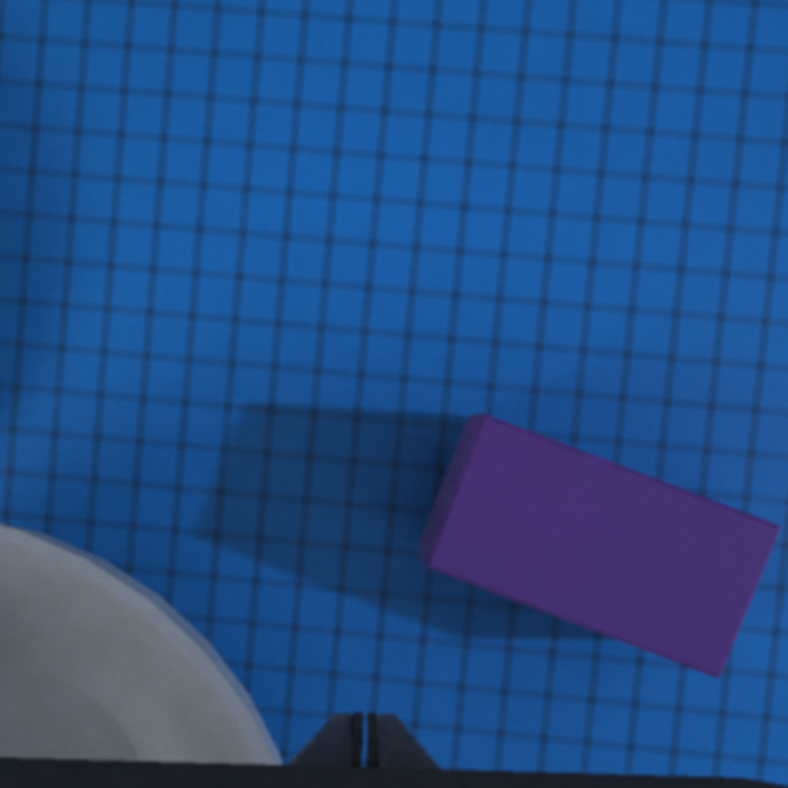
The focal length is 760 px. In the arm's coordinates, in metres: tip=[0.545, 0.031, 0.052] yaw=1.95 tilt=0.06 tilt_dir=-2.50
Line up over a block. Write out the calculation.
Block: pixel (597, 543)
Spot straight below the gripper: (372, 602)
Error right in the image ≈ 0.052 m
Error up in the image ≈ 0.023 m
Image right, in the arm's axes = (cos(yaw), sin(yaw)) = (cos(1.95), sin(1.95)) = (-0.370, 0.929)
Image up, in the arm's axes = (-sin(yaw), cos(yaw)) = (-0.929, -0.370)
Move = error right × image right + error up × image up = 0.052 × (-0.370, 0.929) + 0.023 × (-0.929, -0.370) = (-0.041, 0.040) m
Goal = tip + move = (0.545, 0.031) + (-0.041, 0.040) = (0.504, 0.071) m
Distance to move = √((-0.041)² + 0.040²) = 0.057 m
Lined up already (within 0.02 m)? 0.057 ≥ 0.02, so no
